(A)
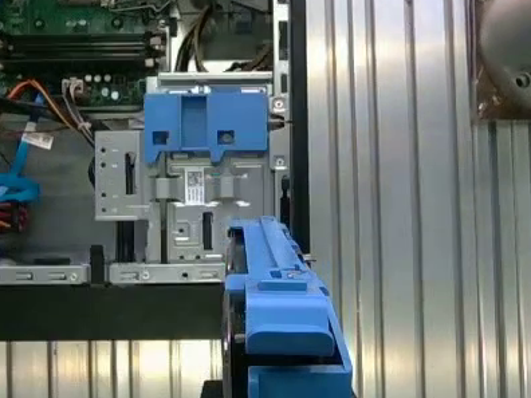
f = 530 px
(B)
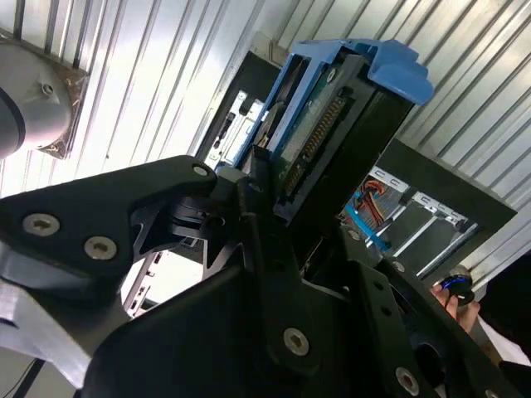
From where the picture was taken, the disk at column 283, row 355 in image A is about 10.7 cm away.
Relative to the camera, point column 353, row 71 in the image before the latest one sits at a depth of 53.4 cm.
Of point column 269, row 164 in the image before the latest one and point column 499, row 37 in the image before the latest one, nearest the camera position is point column 269, row 164 in the image before the latest one.
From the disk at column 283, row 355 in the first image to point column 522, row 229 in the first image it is 49.8 cm.
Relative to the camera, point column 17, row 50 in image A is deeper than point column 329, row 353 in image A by 37.8 cm.
